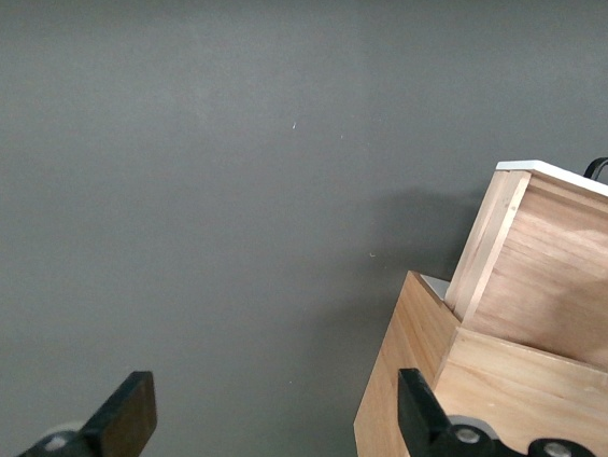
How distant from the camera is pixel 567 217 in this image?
444 millimetres

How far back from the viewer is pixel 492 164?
0.559m

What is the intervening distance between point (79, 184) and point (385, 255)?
440 mm

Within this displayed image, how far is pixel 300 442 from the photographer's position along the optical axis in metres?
0.646

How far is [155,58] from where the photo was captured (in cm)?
54.7

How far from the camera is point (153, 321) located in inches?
24.21

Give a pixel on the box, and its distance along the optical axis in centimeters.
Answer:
(570,267), 45.7 centimeters

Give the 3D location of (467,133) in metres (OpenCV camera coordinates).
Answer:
(0.216, -0.126, 0.553)

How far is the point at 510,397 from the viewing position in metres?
0.389

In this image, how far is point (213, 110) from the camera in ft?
1.828

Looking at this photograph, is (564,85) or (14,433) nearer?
(564,85)

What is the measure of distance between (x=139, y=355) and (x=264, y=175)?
33.3 centimetres

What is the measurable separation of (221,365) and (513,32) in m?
0.608

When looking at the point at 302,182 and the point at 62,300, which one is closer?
the point at 302,182

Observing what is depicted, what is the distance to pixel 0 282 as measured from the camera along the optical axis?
2.003ft

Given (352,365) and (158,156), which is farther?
(352,365)

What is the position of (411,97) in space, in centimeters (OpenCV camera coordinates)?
(14.0, -17.0, 54.7)

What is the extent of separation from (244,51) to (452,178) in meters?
0.321
